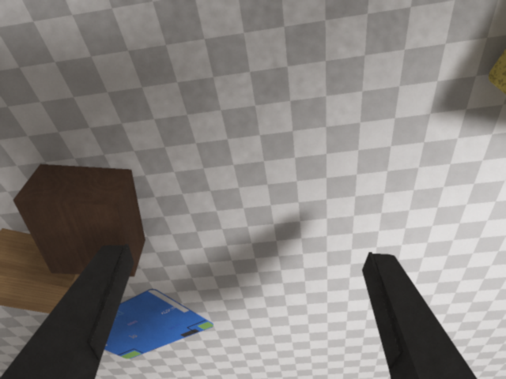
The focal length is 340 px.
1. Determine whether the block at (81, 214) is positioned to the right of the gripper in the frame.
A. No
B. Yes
A.
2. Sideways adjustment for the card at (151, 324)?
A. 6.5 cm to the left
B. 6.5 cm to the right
A.
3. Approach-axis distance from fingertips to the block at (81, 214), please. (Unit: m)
0.016 m.
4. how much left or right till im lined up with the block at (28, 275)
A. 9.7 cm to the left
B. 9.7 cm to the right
A.
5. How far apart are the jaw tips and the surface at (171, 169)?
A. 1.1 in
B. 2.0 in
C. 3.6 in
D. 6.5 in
B.
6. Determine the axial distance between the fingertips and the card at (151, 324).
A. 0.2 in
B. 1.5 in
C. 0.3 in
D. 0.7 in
B.
